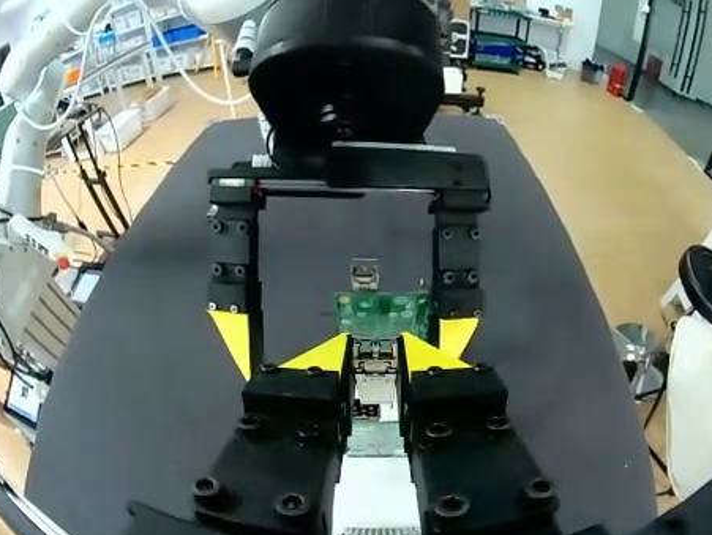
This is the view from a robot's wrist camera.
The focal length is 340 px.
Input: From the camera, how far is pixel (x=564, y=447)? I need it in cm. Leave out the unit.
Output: 22.9
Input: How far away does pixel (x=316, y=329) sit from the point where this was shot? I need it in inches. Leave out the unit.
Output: 13.5
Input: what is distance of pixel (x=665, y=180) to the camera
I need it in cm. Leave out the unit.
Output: 164.0
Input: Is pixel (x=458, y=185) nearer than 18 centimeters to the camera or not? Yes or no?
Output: Yes.
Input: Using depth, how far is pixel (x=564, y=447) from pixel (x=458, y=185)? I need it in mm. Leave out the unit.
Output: 266
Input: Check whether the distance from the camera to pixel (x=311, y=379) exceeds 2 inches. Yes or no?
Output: Yes.
